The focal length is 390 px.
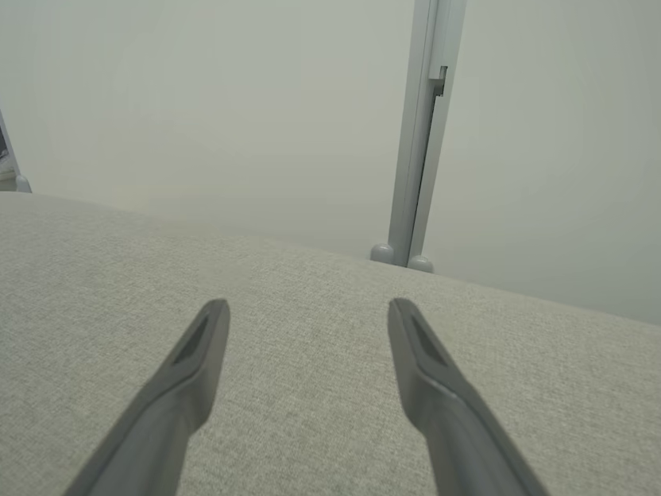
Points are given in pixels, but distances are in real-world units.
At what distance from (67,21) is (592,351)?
38.31 inches

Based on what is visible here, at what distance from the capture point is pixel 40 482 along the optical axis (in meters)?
0.13

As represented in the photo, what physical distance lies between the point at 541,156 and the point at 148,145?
694mm

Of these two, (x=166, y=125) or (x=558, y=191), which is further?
(x=166, y=125)

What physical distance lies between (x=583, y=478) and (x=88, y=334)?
0.24 meters

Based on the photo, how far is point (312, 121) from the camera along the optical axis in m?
0.63

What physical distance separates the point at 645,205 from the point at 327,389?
509 mm

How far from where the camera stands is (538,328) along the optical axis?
0.25 m

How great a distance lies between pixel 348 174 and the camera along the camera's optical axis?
646 mm

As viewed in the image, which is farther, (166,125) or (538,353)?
(166,125)

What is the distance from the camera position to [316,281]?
0.28 m

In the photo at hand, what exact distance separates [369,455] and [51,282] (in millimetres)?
238

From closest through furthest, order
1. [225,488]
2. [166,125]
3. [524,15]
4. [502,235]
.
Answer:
1. [225,488]
2. [524,15]
3. [502,235]
4. [166,125]

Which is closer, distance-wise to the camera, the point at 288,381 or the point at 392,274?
the point at 288,381

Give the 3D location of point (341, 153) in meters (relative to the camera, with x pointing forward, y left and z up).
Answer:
(0.637, -0.015, 0.149)

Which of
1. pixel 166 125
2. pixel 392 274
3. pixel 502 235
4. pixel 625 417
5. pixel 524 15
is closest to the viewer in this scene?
pixel 625 417

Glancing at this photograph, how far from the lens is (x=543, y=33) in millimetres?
473

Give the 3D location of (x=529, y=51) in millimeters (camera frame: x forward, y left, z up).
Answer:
(485, -232, 230)

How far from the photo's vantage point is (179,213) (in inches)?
32.25

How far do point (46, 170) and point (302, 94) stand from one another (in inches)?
29.19

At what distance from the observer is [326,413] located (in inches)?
6.48

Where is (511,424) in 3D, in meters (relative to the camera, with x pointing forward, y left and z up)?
(0.167, -0.077, -0.076)

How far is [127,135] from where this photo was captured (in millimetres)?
794
